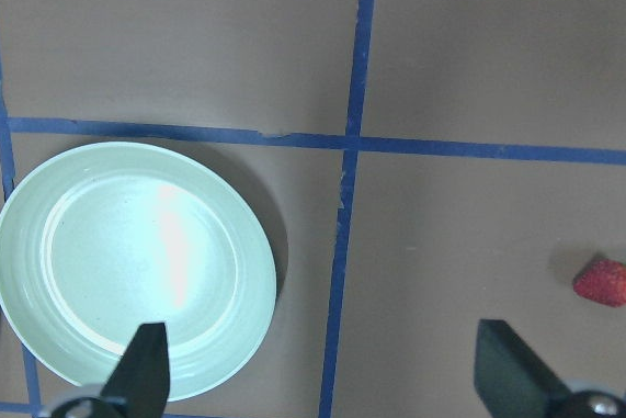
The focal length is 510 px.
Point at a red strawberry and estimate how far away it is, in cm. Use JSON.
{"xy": [600, 283], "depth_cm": 34.8}
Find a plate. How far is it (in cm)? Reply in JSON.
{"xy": [120, 236], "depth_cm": 36.4}
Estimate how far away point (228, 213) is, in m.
0.35
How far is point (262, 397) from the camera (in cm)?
41.1
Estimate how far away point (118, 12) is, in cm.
32.2
